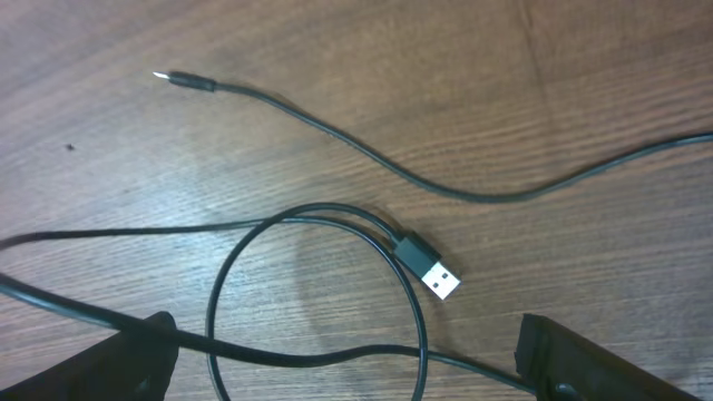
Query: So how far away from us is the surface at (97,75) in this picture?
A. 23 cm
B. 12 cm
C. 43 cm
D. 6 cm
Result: A
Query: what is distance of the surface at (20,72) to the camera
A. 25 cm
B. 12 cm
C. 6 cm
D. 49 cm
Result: A
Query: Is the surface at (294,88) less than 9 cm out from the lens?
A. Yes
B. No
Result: B
